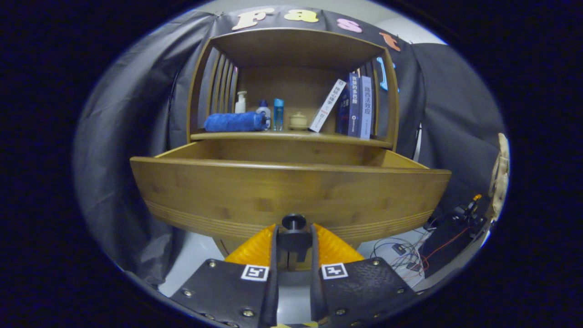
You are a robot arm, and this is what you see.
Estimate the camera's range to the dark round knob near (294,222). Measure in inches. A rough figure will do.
6 inches
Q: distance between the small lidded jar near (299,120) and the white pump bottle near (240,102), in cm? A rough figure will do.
25 centimeters
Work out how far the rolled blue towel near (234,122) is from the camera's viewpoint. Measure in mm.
352 millimeters
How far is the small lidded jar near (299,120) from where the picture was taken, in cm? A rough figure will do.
53 centimeters
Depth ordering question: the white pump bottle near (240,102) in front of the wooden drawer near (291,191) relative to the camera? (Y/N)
N
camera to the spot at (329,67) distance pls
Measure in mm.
496 millimeters
